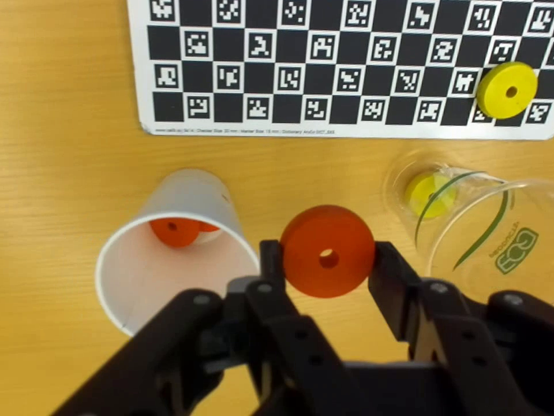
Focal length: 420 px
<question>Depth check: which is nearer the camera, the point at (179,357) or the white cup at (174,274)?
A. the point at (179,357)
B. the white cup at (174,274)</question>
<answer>A</answer>
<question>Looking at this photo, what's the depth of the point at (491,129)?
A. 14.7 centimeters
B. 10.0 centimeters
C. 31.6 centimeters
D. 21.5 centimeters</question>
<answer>C</answer>
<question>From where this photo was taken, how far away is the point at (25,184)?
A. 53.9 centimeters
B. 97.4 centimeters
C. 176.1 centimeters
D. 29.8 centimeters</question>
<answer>D</answer>
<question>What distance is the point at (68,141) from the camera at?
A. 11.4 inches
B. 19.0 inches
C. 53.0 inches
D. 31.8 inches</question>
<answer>A</answer>
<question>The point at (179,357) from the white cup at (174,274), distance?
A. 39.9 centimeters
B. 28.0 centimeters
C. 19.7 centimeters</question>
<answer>C</answer>
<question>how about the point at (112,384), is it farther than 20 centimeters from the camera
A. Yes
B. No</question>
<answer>B</answer>
